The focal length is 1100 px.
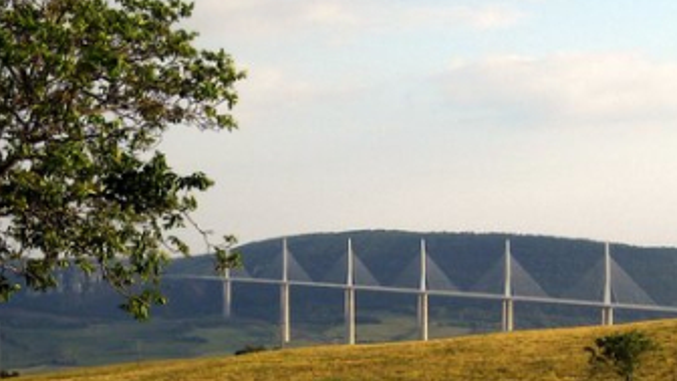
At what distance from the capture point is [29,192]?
87.0 ft

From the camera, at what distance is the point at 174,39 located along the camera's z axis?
2881 cm

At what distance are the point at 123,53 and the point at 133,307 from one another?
6.53 m

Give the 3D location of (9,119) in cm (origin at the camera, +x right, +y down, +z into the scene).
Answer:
(-793, -169, 2632)

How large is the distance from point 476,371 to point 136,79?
50.7 meters

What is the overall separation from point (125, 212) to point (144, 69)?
12.2ft

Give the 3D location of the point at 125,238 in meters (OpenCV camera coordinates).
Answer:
(-5.54, 1.26, 28.44)

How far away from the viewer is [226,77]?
29045 mm

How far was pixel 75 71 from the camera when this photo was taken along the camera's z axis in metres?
26.3

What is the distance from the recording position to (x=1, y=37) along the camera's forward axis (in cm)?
2512

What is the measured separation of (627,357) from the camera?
193 feet

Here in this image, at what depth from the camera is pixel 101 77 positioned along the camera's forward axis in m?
27.7

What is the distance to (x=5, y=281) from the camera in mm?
28475

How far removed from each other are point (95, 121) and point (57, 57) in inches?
106

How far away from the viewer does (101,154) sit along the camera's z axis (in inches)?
1083

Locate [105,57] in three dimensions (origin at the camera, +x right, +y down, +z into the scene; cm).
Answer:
(-556, -316, 2626)
